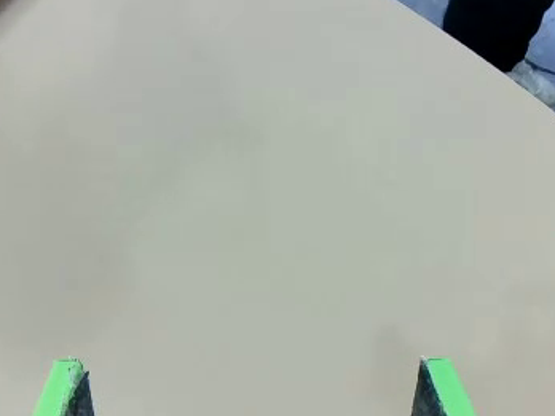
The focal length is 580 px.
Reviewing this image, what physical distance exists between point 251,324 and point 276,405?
0.061 metres

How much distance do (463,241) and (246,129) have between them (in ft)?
0.636

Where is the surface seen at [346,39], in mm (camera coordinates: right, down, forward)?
(61, -150, 498)

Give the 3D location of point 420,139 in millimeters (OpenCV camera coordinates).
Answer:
(117, -57, 466)

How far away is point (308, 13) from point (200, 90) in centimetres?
12.1

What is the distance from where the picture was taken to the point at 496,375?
402mm

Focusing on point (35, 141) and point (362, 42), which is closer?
point (35, 141)

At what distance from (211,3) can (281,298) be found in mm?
271

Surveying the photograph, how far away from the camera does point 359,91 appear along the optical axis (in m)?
0.477

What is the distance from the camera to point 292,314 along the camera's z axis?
1.357 ft

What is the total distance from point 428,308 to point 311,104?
18.9 cm

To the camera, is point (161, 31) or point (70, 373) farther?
point (161, 31)

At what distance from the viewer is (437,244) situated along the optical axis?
0.435 m

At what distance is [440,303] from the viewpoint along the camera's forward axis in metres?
0.419

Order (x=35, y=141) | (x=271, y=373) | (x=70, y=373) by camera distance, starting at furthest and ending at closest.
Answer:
1. (x=35, y=141)
2. (x=271, y=373)
3. (x=70, y=373)

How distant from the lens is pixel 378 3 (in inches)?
20.24

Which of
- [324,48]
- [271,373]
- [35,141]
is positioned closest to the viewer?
[271,373]

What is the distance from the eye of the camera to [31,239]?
16.62 inches

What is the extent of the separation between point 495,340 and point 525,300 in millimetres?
42

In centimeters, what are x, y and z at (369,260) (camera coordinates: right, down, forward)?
(6.9, 3.9, 42.9)

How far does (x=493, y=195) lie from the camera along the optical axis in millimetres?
451

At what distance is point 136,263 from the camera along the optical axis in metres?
0.423

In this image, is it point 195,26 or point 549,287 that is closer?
point 549,287
